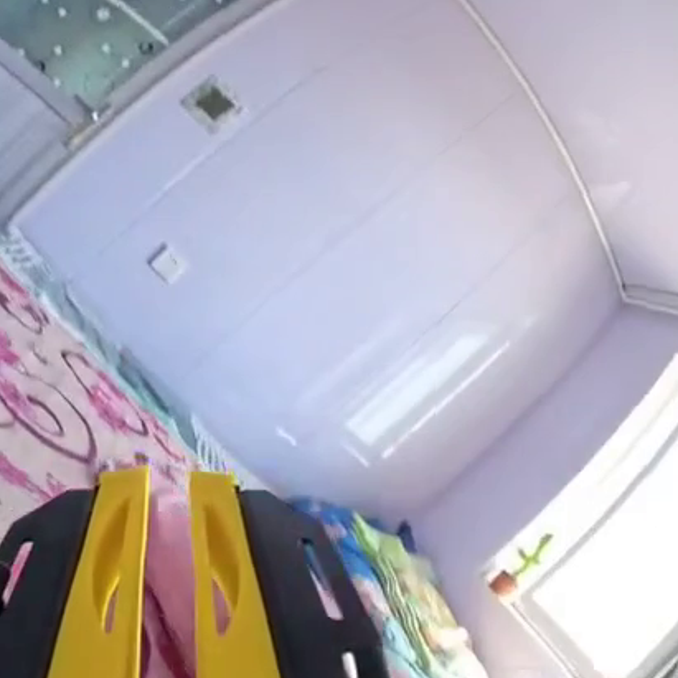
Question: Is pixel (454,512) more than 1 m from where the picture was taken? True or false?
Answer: true

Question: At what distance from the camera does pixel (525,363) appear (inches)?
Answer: It's roughly 96.2 in from the lens.

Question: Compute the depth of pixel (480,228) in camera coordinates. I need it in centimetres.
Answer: Roughly 217.9 cm.

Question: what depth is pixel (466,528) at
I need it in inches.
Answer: Approximately 82.6 in.

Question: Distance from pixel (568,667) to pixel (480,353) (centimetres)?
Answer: Just about 141.0 cm.

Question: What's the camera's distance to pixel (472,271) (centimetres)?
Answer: That's 220.3 cm.

